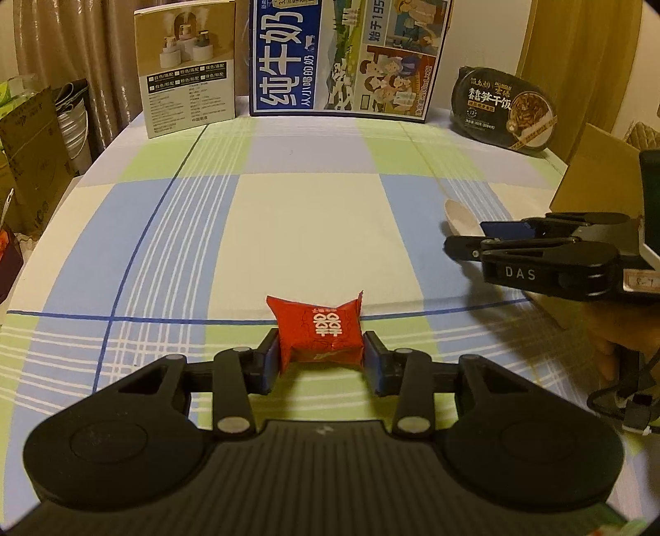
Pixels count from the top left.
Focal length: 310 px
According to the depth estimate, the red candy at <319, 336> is 142 mm from the camera.
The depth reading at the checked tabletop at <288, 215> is 258 mm.
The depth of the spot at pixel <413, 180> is 315 mm.
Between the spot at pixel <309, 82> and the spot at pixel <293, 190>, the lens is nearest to the spot at pixel <293, 190>.
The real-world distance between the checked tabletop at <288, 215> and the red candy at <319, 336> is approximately 140 mm.
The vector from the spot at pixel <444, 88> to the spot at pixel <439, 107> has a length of 56 mm.
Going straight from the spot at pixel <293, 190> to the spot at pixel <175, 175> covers 132 mm.
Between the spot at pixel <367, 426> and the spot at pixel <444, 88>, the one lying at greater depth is the spot at pixel <444, 88>.
